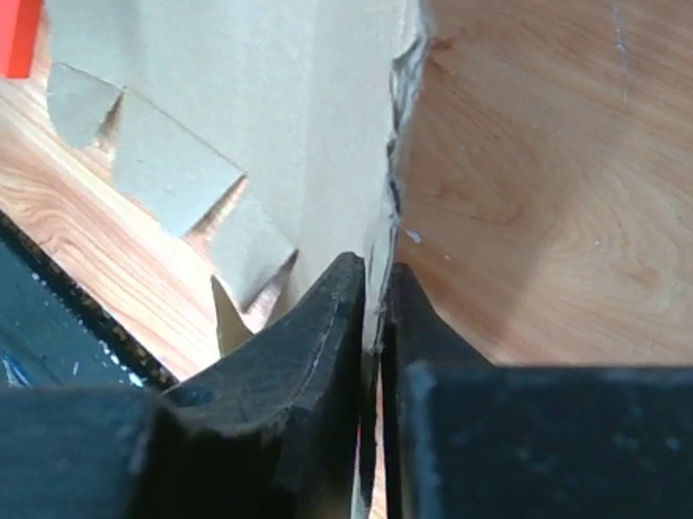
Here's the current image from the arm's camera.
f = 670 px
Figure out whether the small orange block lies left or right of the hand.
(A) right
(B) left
(B) left
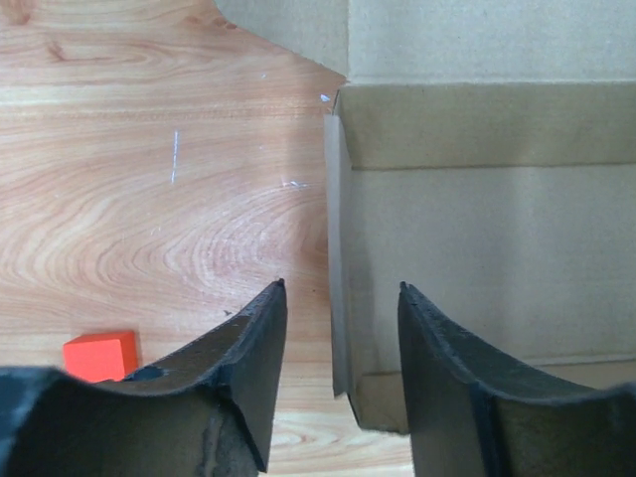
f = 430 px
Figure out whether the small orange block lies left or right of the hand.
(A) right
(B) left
(B) left
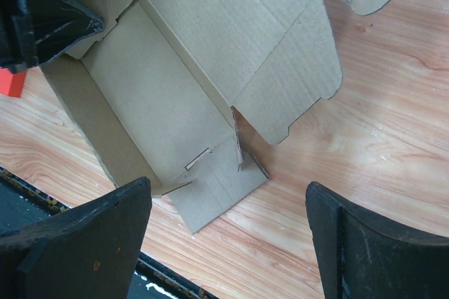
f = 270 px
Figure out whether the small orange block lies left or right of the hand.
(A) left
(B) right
(A) left
